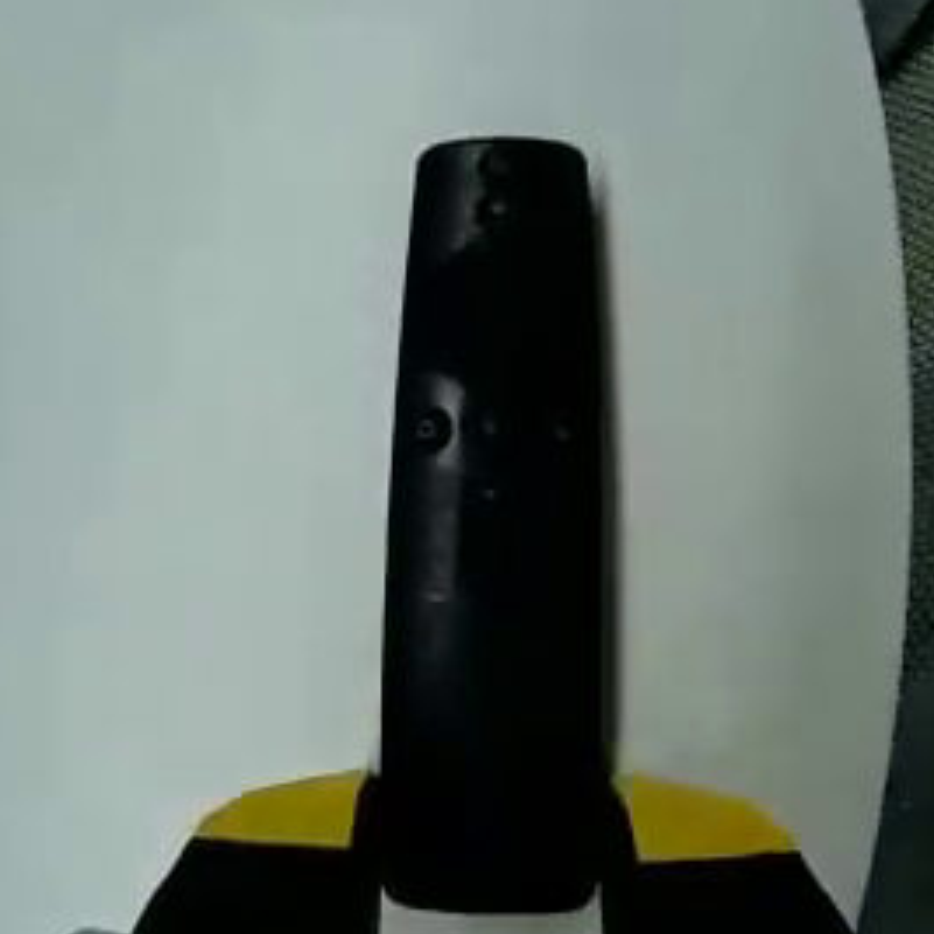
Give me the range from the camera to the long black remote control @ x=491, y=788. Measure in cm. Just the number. 10.6
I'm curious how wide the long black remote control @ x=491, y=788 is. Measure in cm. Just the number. 3.6
